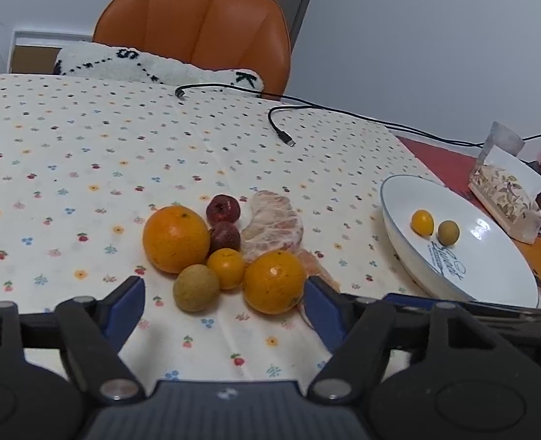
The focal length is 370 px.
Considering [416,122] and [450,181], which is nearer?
[450,181]

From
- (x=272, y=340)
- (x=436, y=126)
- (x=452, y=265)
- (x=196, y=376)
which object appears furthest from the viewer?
(x=436, y=126)

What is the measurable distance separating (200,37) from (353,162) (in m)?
0.584

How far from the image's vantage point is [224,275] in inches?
8.54

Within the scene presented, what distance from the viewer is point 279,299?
20.7 centimetres

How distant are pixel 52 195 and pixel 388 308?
238mm

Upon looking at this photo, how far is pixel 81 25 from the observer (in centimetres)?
128.9

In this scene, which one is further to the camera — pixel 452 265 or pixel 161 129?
pixel 161 129

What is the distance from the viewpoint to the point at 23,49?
1.145m

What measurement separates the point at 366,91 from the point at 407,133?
2.273 ft

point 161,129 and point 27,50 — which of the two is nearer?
point 161,129

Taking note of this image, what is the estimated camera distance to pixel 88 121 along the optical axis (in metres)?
0.330

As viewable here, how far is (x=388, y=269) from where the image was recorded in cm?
30.6

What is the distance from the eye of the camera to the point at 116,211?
0.246 m

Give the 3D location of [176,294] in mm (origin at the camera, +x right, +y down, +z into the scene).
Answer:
(-52, 42, 196)

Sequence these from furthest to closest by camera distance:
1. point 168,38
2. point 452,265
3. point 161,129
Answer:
point 168,38 → point 161,129 → point 452,265

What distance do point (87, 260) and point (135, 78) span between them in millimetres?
617

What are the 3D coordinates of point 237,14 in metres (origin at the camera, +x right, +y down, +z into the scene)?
(-0.070, -0.503, 0.792)

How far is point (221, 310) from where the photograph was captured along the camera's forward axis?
0.701 ft

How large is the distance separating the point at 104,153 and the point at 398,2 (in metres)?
1.312

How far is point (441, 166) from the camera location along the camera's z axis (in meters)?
0.630

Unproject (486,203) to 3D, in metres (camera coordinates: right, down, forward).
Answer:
(0.371, -0.022, 0.542)

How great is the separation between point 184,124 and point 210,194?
5.28 inches
